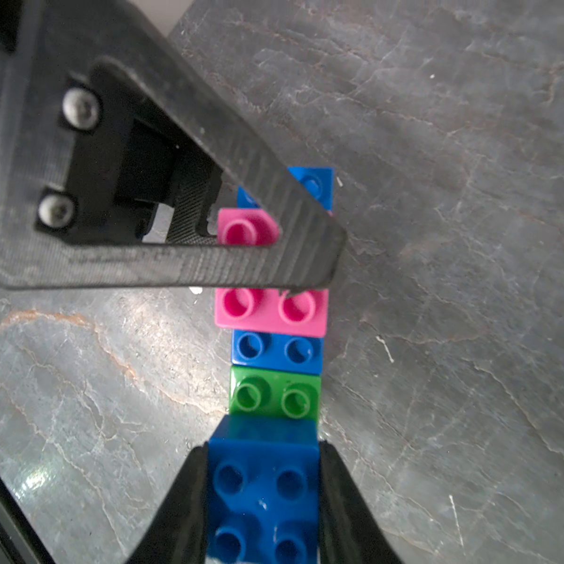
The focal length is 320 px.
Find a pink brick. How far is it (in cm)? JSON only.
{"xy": [250, 310], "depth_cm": 8.4}
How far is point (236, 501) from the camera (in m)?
0.082
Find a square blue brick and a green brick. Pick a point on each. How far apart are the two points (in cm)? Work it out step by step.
Square blue brick: pixel (272, 351), depth ~ 9.8 cm
Green brick: pixel (266, 392), depth ~ 9.9 cm
Offset in the image plane ~ 1.2 cm
Depth offset = 9.9 - 9.8 = 0.1 cm
Total distance = sqrt(offset in the image plane**2 + depth offset**2) = sqrt(1.2**2 + 0.1**2) = 1.2 cm
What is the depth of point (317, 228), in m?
0.075
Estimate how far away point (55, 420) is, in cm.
21.2
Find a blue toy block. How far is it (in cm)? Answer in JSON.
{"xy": [263, 453], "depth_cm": 8.3}
